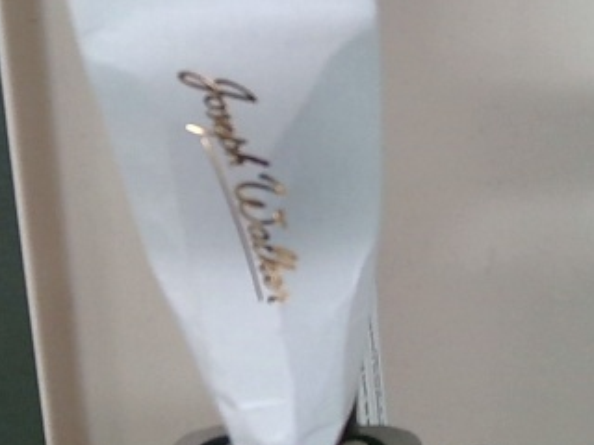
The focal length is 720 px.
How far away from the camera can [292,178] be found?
0.094 metres

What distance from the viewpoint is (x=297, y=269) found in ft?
0.319

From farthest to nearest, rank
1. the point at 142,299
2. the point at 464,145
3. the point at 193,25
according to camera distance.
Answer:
the point at 142,299 → the point at 464,145 → the point at 193,25

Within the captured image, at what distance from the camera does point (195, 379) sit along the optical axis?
255 millimetres

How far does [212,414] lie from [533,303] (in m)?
0.117

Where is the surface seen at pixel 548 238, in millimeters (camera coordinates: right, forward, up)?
(84, 235, -5)

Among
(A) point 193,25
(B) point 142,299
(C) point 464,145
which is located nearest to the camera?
(A) point 193,25

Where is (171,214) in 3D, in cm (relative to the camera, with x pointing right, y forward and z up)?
(-1.6, 9.5, 0.1)

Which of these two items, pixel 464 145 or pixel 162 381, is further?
pixel 162 381

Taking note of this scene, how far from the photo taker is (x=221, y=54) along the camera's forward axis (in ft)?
0.289

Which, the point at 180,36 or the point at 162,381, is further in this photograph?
the point at 162,381

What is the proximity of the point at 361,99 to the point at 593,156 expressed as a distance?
0.158 m

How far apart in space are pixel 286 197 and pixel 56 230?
162mm

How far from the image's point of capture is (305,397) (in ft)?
0.340

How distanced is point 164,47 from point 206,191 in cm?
1.9

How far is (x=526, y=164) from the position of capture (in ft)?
0.745

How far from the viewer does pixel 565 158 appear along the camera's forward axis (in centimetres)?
22.6

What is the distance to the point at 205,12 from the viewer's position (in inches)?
3.42

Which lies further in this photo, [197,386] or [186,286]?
[197,386]

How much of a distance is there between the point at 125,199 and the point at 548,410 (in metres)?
0.163

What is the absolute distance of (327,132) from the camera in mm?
93

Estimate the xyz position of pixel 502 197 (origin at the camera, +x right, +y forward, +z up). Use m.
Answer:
(0.067, 0.231, 0.008)

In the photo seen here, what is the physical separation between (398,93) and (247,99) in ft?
0.455
